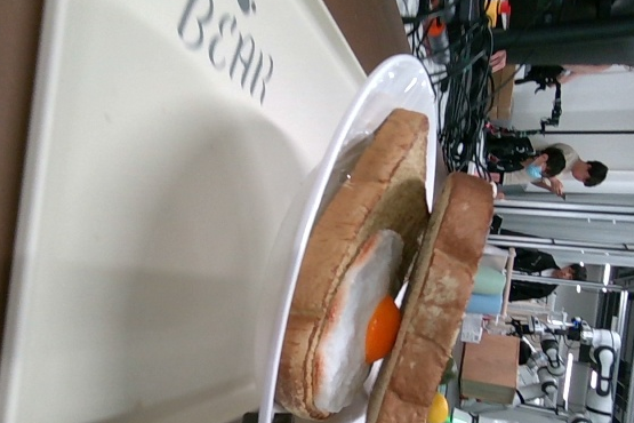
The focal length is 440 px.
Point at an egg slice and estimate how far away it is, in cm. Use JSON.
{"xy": [343, 369], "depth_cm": 19.6}
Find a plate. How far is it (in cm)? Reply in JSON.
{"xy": [399, 84], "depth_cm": 19.0}
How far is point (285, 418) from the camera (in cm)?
15.5
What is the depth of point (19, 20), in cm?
13.1
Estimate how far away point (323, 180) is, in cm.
13.1
